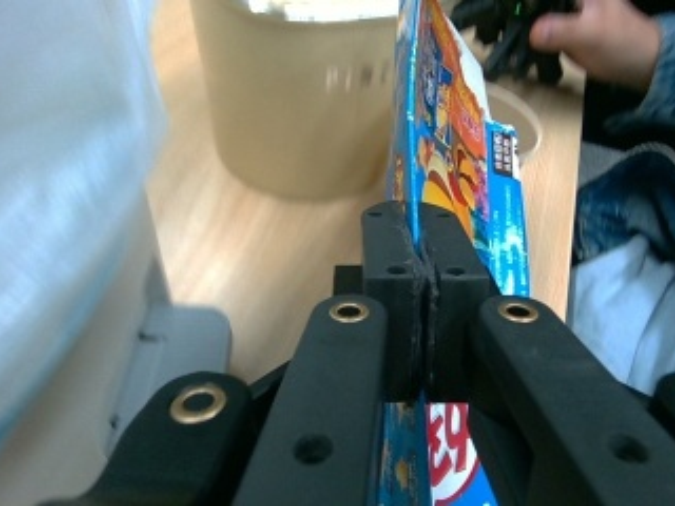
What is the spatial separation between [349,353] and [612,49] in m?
0.411

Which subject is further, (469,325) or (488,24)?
(488,24)

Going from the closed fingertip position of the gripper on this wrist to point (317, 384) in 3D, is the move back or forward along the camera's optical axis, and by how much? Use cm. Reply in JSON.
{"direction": "back", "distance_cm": 4.9}

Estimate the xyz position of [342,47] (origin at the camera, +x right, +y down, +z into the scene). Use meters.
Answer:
(0.003, -0.100, 0.222)

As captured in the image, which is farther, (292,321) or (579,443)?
(292,321)

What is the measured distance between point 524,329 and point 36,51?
84mm

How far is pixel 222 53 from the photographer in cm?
23.7

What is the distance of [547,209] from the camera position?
336 mm

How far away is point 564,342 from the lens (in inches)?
2.65

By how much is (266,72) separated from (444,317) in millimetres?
187

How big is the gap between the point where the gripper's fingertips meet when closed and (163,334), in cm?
14.4

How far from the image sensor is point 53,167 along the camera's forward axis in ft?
0.257

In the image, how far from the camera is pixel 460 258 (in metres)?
0.091

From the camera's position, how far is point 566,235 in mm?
320

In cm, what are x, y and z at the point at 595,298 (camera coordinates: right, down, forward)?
(20.1, 3.5, 34.0)

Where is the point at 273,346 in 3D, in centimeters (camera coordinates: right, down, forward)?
(-3.3, 5.0, 24.6)

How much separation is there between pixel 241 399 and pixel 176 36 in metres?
0.439

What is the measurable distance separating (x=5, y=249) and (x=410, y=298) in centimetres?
6.6

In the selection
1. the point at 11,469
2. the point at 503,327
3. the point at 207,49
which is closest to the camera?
the point at 503,327

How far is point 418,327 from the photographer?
88 millimetres

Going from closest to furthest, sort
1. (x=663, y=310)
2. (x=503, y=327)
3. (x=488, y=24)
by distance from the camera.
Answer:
(x=503, y=327)
(x=663, y=310)
(x=488, y=24)

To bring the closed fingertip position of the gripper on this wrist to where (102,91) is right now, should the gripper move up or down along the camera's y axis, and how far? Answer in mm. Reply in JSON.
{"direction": "up", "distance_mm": 30}

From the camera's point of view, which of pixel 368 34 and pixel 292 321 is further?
pixel 292 321

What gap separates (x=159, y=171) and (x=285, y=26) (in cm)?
15.2

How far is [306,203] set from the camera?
1.027 feet

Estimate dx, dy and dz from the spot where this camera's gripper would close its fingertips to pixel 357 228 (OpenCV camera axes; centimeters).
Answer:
(-0.5, -1.8, 19.3)

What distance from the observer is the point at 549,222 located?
0.327 metres
